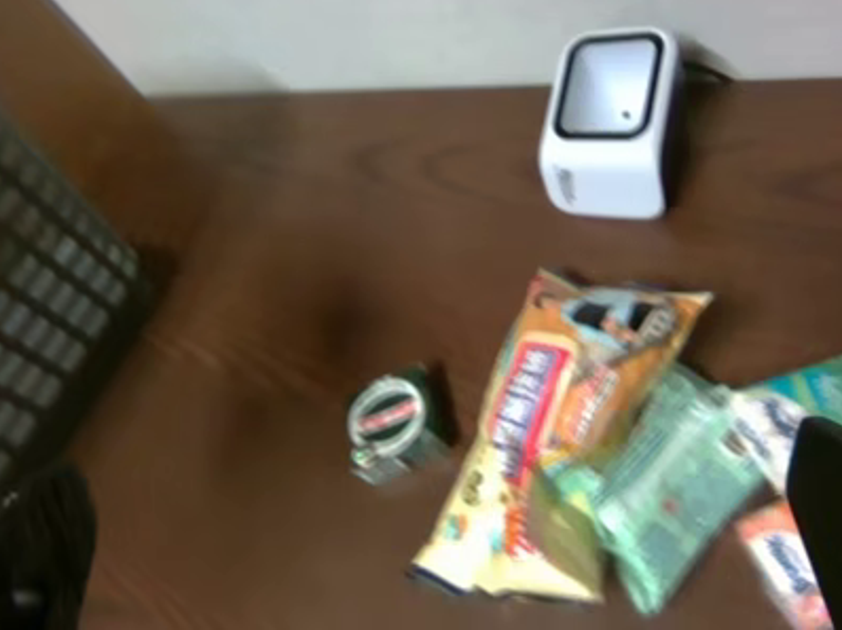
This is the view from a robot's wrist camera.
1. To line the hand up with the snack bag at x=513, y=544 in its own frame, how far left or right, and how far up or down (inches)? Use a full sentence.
To center the snack bag at x=513, y=544 on the tool axis, the gripper moves 1.8 inches to the right and 8.1 inches down.
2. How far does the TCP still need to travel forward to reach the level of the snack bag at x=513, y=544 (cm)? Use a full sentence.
Along where the gripper points, the separation between its tips and the snack bag at x=513, y=544 is 17.8 centimeters.
